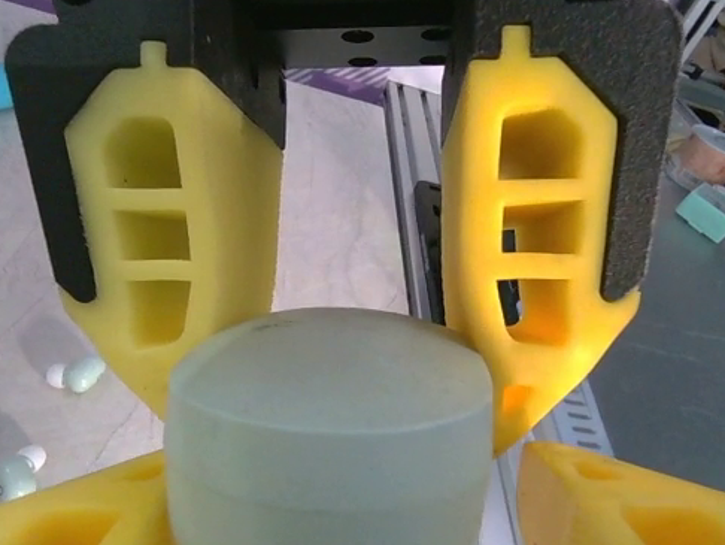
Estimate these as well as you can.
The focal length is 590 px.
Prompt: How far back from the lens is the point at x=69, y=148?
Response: About 7.8 cm.

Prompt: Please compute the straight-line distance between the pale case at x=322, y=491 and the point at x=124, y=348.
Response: About 4.7 cm.

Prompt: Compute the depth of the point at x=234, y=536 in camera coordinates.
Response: About 6.0 cm.

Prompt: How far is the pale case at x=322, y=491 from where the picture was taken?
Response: About 5.6 cm.

